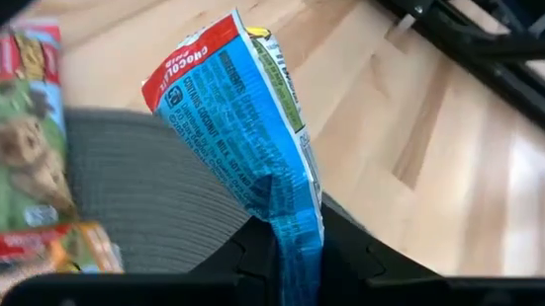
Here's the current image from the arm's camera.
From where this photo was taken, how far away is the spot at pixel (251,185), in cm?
8.3

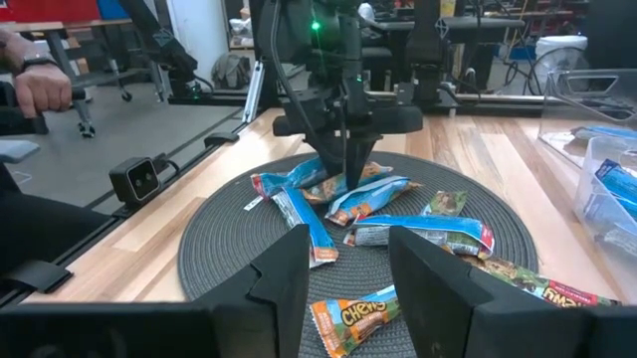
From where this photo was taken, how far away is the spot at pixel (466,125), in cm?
63.3

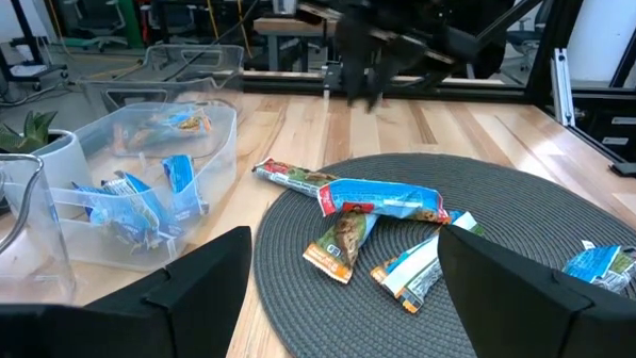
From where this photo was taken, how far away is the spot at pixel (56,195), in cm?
30.1

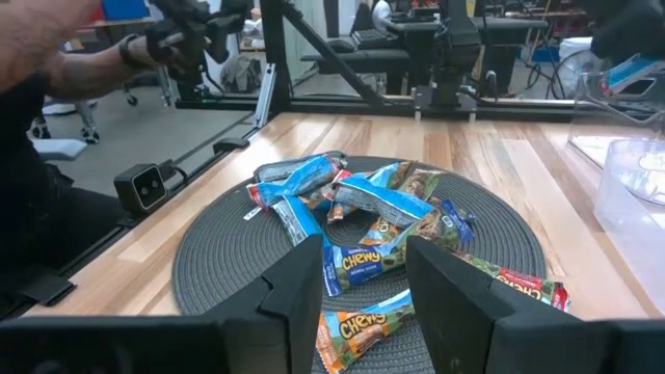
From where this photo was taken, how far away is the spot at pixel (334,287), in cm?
28.8

